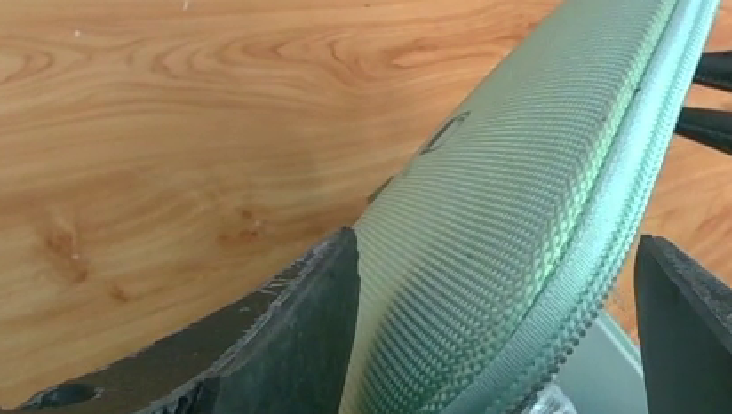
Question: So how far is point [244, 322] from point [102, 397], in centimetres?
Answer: Approx. 2.5 centimetres

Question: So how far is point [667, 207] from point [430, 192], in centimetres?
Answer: Approx. 51.6 centimetres

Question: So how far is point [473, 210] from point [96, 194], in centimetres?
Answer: Approx. 29.2 centimetres

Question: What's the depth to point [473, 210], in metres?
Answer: Approx. 0.151 metres

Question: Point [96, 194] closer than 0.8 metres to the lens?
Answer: Yes

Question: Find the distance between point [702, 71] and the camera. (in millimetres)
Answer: Approx. 224 millimetres

